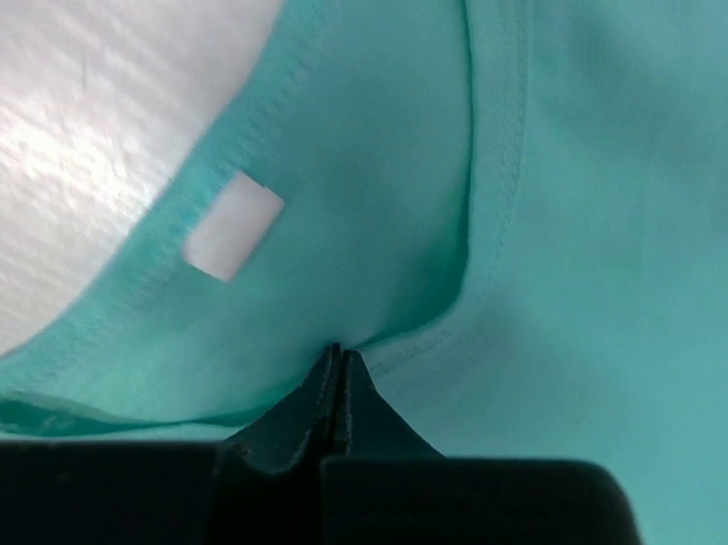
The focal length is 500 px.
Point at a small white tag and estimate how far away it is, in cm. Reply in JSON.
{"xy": [245, 209], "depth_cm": 12.8}
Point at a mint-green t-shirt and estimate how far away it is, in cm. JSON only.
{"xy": [521, 180], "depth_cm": 13.7}
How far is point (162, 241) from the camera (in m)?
0.129
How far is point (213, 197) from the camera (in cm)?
12.6
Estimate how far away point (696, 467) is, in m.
0.213
